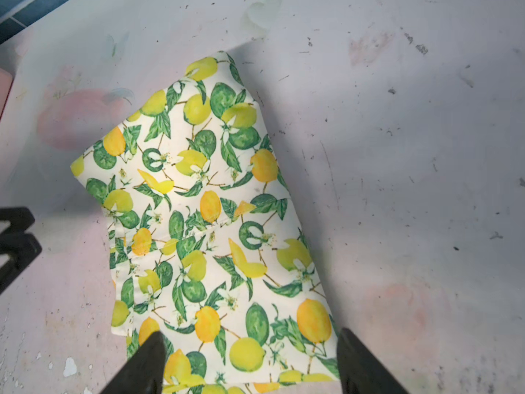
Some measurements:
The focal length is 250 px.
[request] How far ahead of the fingertips is the lemon-print skirt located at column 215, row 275, measured along the gripper's pointing direction (centimeters)? Just the number.
[reply] 6.9
[request] Would you say the lemon-print skirt is left or right of the gripper?
[reply] left
